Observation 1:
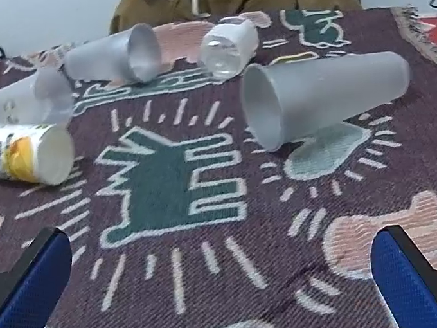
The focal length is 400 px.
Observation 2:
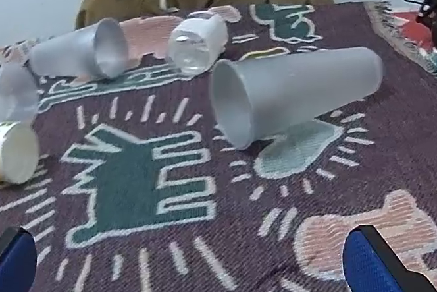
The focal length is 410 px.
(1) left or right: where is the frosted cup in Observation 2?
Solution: right
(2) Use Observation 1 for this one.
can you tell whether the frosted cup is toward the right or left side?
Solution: right
